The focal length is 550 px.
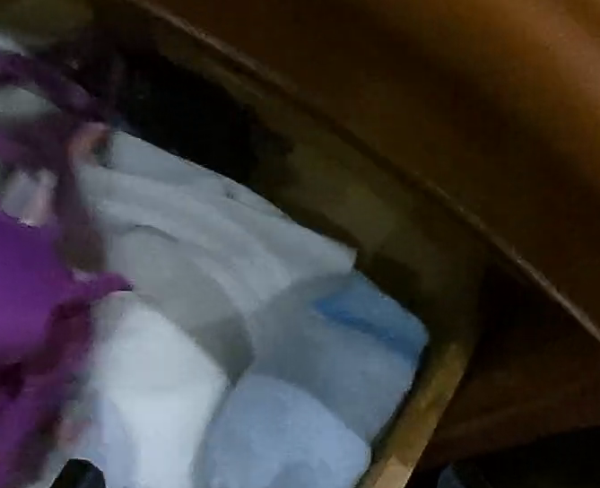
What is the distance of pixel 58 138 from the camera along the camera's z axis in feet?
0.707

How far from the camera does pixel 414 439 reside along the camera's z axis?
188 mm

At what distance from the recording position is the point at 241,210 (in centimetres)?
20.9

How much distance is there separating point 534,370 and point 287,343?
92mm

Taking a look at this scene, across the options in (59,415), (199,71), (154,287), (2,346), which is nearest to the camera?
(2,346)

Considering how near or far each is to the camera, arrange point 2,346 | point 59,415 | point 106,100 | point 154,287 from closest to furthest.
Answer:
point 2,346, point 59,415, point 154,287, point 106,100

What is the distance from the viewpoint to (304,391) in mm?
191

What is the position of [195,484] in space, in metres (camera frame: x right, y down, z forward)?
(-0.039, 0.088, 0.188)

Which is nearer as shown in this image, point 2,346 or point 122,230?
point 2,346

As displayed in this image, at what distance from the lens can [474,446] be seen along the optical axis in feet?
0.751

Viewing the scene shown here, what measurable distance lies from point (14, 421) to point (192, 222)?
0.098 metres

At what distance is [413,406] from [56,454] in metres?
0.132

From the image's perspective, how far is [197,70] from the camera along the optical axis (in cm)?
27.9

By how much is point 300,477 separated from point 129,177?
13.1 centimetres

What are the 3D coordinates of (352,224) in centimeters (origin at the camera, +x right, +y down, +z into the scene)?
(2.8, -1.1, 29.6)

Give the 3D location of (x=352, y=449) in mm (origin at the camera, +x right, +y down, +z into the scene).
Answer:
(19, 72, 185)

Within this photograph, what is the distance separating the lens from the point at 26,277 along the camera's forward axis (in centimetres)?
16.0

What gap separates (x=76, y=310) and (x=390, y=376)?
11.3 cm

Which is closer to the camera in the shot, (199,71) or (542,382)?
(542,382)

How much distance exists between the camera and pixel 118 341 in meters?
0.194

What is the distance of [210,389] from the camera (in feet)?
0.644

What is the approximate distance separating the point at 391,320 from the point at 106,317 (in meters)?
0.105

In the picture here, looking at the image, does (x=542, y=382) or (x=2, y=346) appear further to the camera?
(x=542, y=382)
